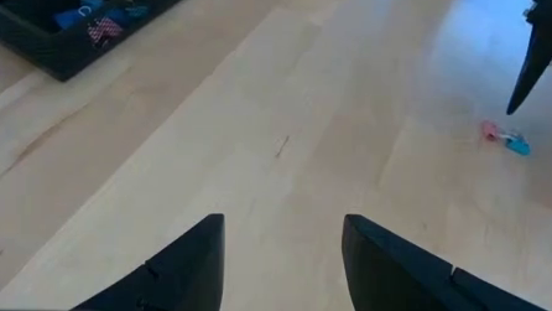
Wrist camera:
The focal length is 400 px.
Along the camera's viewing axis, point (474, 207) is 28.4 centimeters out.
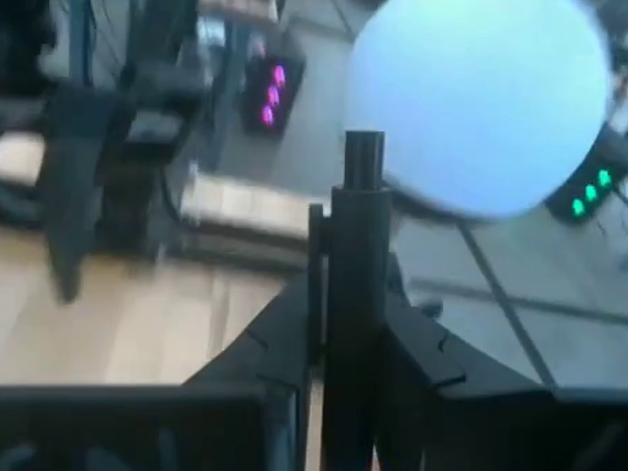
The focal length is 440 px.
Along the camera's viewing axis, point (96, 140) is 17.5 centimeters out.
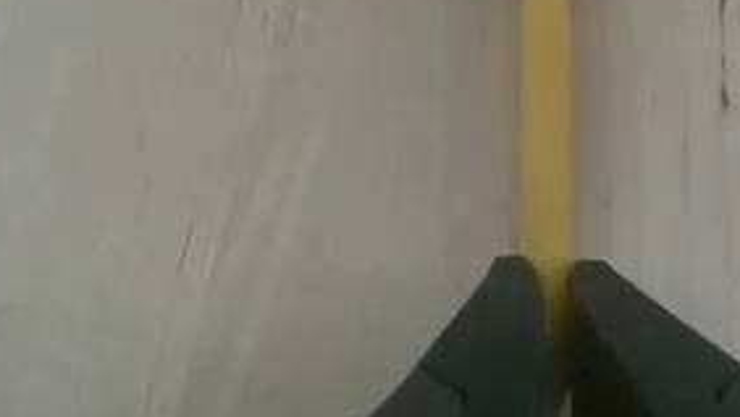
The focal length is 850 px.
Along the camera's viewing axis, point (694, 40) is 10.5 centimeters out.
